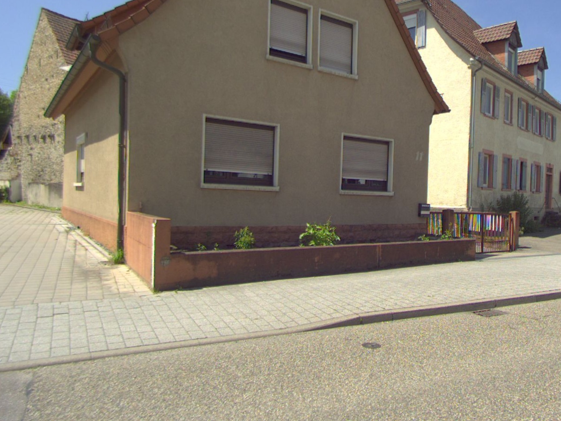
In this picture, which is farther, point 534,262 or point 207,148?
point 534,262

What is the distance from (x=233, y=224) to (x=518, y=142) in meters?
19.2

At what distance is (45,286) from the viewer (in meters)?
6.89

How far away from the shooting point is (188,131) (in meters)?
9.46

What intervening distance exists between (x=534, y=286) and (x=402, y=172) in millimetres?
5533

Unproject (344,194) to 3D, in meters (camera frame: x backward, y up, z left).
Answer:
(-11.49, 0.38, -1.64)

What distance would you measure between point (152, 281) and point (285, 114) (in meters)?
5.15

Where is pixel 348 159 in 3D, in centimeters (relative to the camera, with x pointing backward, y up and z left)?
(-1168, 126, -177)

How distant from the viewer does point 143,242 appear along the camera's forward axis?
722 centimetres

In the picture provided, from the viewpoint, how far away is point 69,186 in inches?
615

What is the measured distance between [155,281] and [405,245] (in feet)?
17.5

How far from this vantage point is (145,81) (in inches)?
353

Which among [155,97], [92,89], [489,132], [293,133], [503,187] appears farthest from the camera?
[503,187]

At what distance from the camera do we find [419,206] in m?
12.6

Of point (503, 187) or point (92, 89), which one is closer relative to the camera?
point (92, 89)

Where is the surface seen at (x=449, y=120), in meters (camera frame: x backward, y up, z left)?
(-19.20, 3.73, -7.34)

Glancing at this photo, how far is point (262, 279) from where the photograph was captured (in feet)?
24.9

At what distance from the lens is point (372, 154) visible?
12.1 metres

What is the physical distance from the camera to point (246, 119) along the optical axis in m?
10.2

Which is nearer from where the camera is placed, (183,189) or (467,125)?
(183,189)

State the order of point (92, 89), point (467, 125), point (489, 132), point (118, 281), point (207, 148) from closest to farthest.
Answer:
point (118, 281) < point (207, 148) < point (92, 89) < point (467, 125) < point (489, 132)

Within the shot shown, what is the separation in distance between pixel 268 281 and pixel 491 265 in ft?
17.5

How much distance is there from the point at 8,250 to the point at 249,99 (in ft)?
17.8
